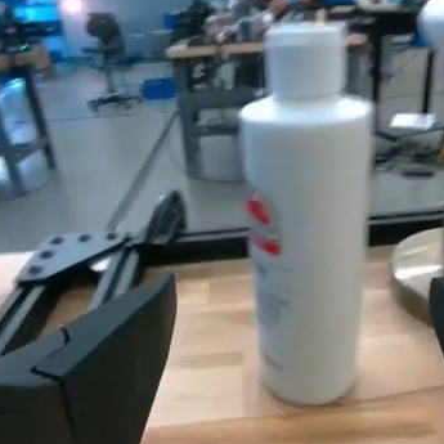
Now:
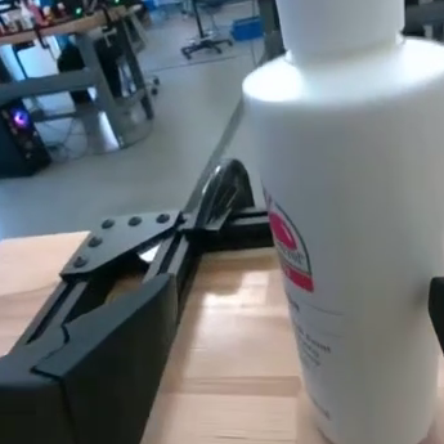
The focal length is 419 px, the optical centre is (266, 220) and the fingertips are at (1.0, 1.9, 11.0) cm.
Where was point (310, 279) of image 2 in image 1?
[279, 246]
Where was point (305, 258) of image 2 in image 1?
[277, 229]
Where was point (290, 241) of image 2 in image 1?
[265, 218]
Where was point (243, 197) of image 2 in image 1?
[181, 222]
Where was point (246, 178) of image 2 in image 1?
[182, 207]
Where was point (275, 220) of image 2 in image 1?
[254, 205]
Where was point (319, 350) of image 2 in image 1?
[279, 306]
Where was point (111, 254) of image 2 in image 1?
[63, 264]
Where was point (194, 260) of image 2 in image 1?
[141, 272]
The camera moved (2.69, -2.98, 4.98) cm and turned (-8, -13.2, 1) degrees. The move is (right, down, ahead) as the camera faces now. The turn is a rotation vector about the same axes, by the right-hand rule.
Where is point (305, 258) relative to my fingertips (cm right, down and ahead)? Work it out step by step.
Match in image 1: (277, 229)
Lens distortion: small
Corrected for the turn = (277, 229) rotated by (8, 13.2, -1) degrees = (376, 168)
Disparity in y = 168 - 258 = -90 px
Pixels from centre = 168 - 220 = -52 px
Depth = (focal length * move down - pixels from centre * move ahead) / disparity = (419 * (-2.98) - (-52) * 4.98) / (-90) = (-1248.62 - (-258.96)) / (-90) = -989.66 / (-90) = 11.0 cm
Right of the camera = (x - centre x) * depth / focal length = (305 - 266) * 11.0 / 419 = 1.0 cm
Down from the camera = (y - centre y) * depth / focal length = (258 - 220) * 11.0 / 419 = 1.0 cm
Offset = (right, down, depth) - fingertips = (1.0, 1.0, 11.0) - (1.0, 1.9, 11.0) = (0.0, -0.9, 0.0) cm
Between the fingers? yes
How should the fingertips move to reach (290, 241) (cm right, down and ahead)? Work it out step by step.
Match in image 1: (265, 218)
Lens distortion: small
Corrected for the turn = (265, 218) rotated by (8, 13.2, -1) degrees = (363, 157)
Disparity in y = 157 - 241 = -84 px
Pixels from centre = 157 - 220 = -63 px
Depth = (focal length * move down - pixels from centre * move ahead) / disparity = (419 * (-2.98) - (-63) * 4.98) / (-84) = (-1248.62 - (-313.74)) / (-84) = -934.88 / (-84) = 11.1 cm
Right of the camera = (x - centre x) * depth / focal length = (290 - 266) * 11.1 / 419 = 0.6 cm
Down from the camera = (y - centre y) * depth / focal length = (241 - 220) * 11.1 / 419 = 0.6 cm
Offset = (right, down, depth) - fingertips = (0.6, 0.6, 11.1) - (1.0, 1.9, 11.0) = (-0.4, -1.3, 0.1) cm
Between the fingers? maybe
